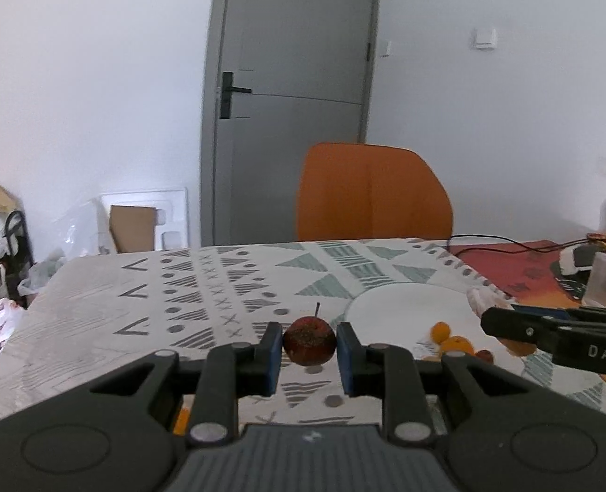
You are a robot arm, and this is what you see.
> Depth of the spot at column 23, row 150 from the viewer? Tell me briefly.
Estimated at 4.2 ft.
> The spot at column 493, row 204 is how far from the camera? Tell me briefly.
Depth: 3.5 ft.
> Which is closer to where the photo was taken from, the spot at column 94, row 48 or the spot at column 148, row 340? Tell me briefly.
The spot at column 148, row 340, I think.
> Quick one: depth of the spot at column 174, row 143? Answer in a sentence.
It's 5.2 ft away.
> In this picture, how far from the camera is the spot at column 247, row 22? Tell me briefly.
Maybe 4.7 ft.
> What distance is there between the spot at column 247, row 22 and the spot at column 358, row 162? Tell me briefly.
About 3.6 ft, straight-line.
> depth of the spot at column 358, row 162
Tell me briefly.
Approximately 3.0 ft.
